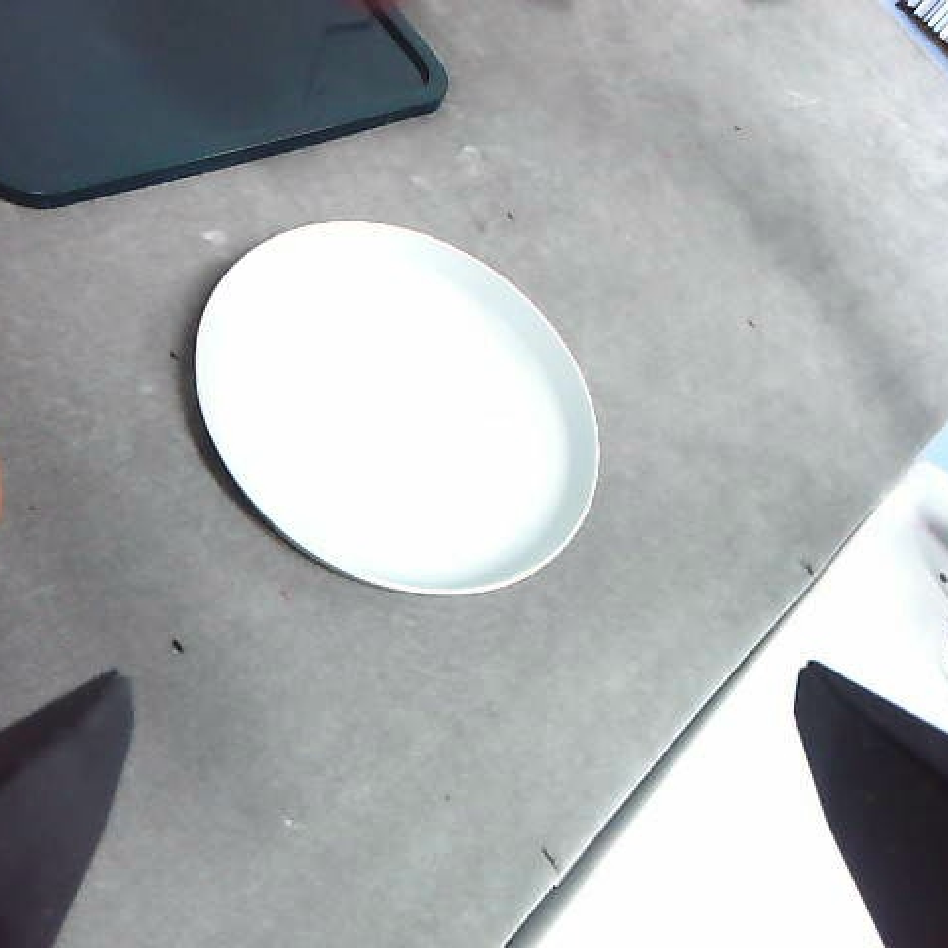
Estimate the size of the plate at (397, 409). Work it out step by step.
Real span ≈ 18.7 cm
Edges: (224, 280), (570, 539)
Span in pixels = √((570 − 224)² + (539 − 280)²) = 432 px
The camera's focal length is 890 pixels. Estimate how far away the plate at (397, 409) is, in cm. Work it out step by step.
Distance = focal length × real span / span in pixels = 890 × 18.7 / 432 = 38.5 cm
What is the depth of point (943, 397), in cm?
60.9
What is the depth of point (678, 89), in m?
0.65
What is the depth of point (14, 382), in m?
0.34
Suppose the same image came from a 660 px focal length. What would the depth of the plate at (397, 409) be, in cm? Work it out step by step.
Distance = focal length × real span / span in pixels = 660 × 18.7 / 432 = 28.6 cm
